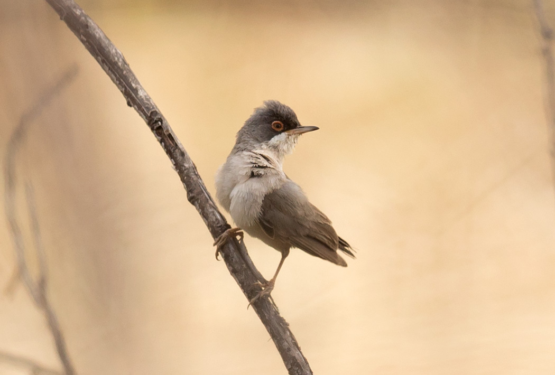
[request] How far is the bird at (273,191) from me, looking through this camera in cm? Format: JSON
[reply] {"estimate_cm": 28.9}
